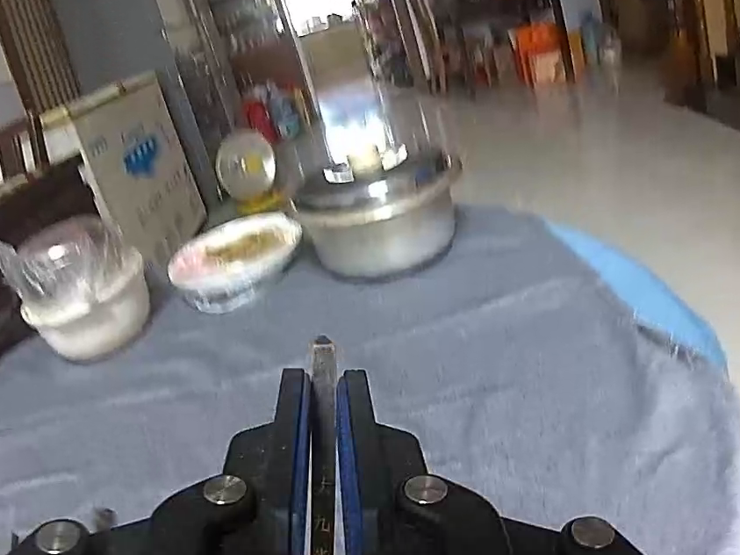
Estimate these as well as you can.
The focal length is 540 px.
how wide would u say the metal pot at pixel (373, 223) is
12.1 cm
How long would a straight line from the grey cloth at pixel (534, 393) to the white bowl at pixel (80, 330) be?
50.4 cm
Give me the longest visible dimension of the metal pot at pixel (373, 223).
17.3 cm
